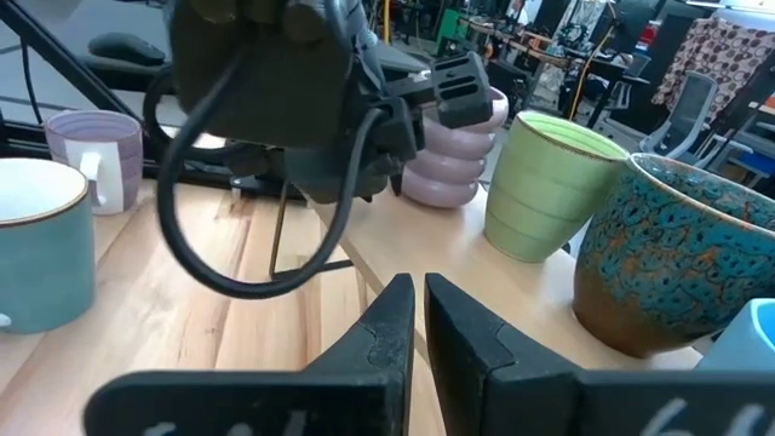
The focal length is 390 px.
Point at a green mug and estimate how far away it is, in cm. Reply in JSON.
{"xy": [561, 164], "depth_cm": 26.5}
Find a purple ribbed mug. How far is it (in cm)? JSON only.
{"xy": [92, 137], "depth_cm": 42.1}
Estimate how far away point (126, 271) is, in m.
0.402
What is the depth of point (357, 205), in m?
0.336
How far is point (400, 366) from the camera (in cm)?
6.0
